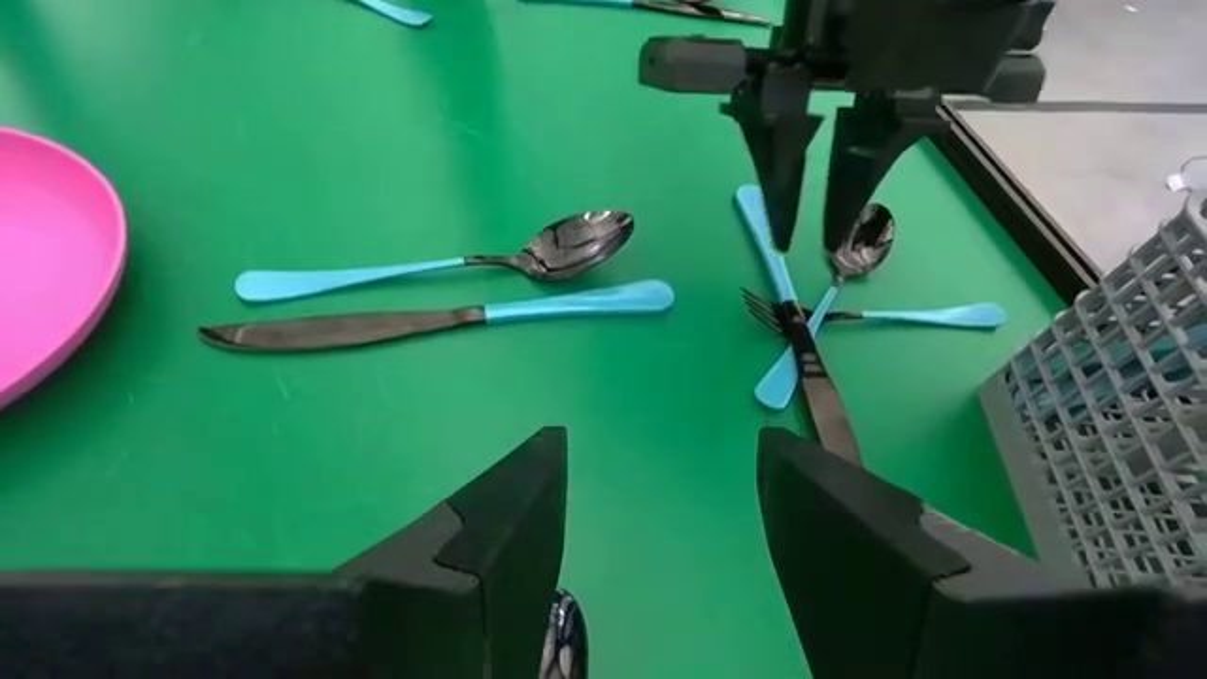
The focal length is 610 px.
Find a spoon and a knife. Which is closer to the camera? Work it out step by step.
Spoon: at (576, 244), depth: about 32.4 cm
Knife: at (315, 332), depth: about 28.7 cm
Depths: 28.7 < 32.4
Closer to the camera: knife
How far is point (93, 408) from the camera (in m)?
0.252
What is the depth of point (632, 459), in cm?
27.6
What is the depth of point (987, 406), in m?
0.320
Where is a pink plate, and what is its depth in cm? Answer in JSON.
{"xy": [61, 206], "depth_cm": 29.4}
